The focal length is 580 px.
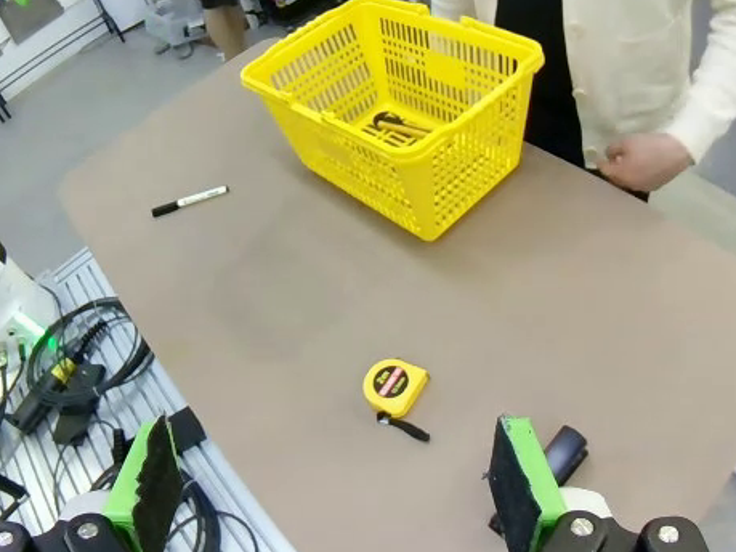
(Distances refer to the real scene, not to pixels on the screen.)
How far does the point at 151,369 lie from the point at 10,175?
2789 mm

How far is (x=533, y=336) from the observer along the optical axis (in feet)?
2.076

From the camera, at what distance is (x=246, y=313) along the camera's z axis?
0.747 meters

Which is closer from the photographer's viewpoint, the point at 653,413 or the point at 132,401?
the point at 653,413

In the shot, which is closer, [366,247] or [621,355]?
[621,355]

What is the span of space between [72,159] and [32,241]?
0.608 m

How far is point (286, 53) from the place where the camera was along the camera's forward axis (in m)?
0.794

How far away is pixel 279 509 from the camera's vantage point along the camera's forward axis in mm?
572

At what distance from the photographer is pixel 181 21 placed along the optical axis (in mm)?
3265

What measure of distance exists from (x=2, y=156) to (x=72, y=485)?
10.441 ft

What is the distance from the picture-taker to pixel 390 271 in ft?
2.414

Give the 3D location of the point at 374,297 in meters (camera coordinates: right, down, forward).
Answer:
(0.008, 0.027, 0.716)

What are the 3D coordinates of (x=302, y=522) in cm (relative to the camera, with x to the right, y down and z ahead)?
(-6.4, 25.4, 55.9)

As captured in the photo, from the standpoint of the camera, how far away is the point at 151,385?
885 millimetres

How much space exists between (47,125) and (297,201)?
3176 millimetres

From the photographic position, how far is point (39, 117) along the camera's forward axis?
334.3 cm

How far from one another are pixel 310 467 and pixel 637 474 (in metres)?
0.338

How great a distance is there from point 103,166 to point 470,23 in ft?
2.503

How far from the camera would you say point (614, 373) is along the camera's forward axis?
58.1cm

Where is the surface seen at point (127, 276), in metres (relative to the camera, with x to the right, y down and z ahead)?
(-0.369, 0.003, 0.841)

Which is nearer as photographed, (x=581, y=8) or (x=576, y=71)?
(x=581, y=8)

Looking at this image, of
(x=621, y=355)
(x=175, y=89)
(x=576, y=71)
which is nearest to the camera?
(x=621, y=355)

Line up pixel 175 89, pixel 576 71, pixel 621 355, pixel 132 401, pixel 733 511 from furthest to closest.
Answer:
pixel 175 89
pixel 733 511
pixel 132 401
pixel 576 71
pixel 621 355
